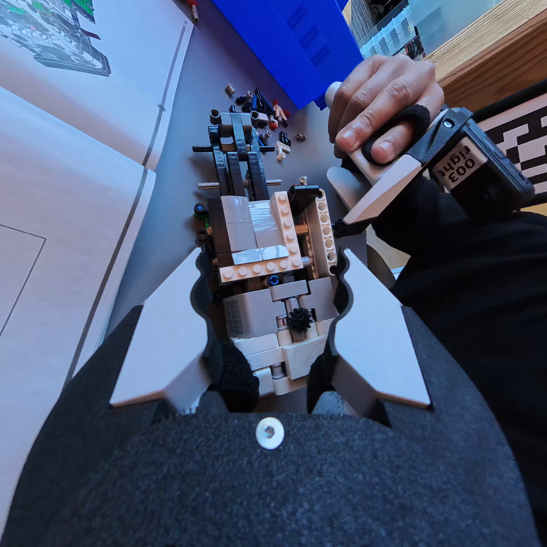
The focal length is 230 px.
viewer distance to the blue plastic bin at (296, 50):
0.285m
nearer to lens (the spot at pixel (284, 142) / the open white instruction booklet at (74, 177)):
the open white instruction booklet at (74, 177)
distance from camera to the grey tabletop at (177, 165):
0.179m
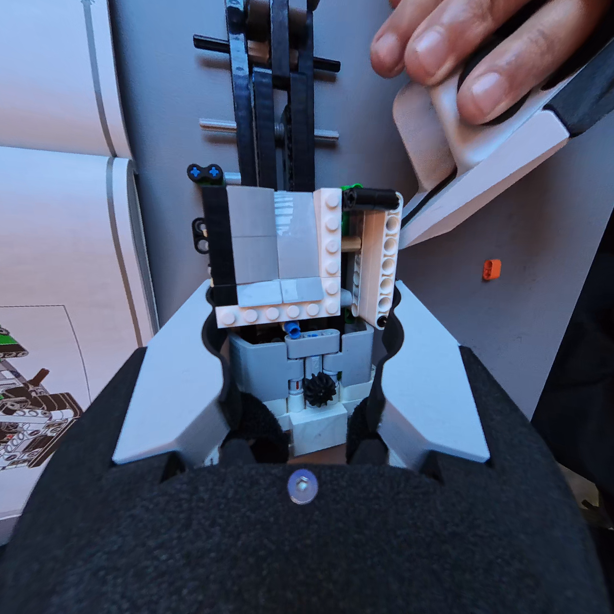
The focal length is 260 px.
viewer distance to the spot at pixel (510, 96):
0.087m
nearer to lens (the lego model at (275, 252) / the grey table at (498, 332)):
the lego model
distance from camera to the tilted white beam at (378, 259):
0.105m
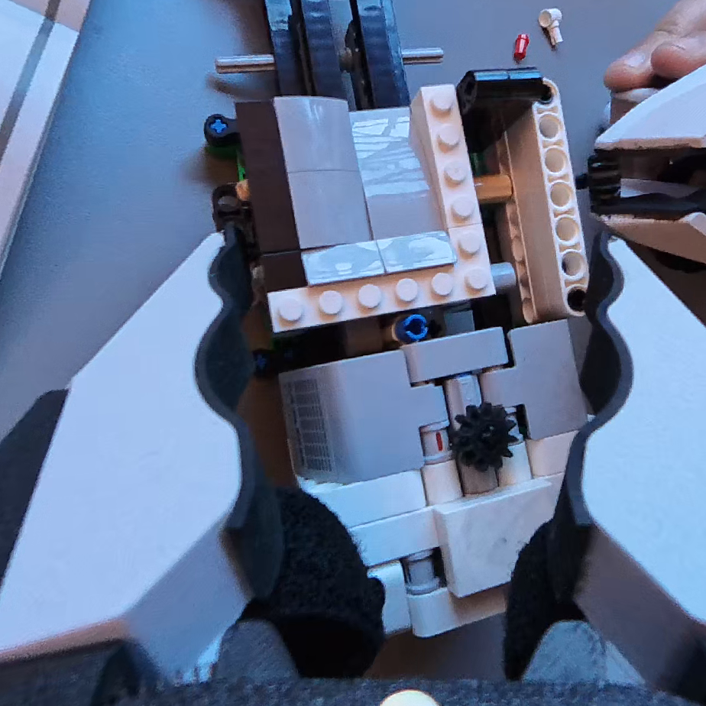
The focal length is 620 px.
viewer distance to the black gear at (483, 432):
0.125m
nearer to lens (the holed white beam at (555, 199) / the spot at pixel (221, 379)):
the spot at pixel (221, 379)
distance from camera to the grey table at (130, 79):
0.172m
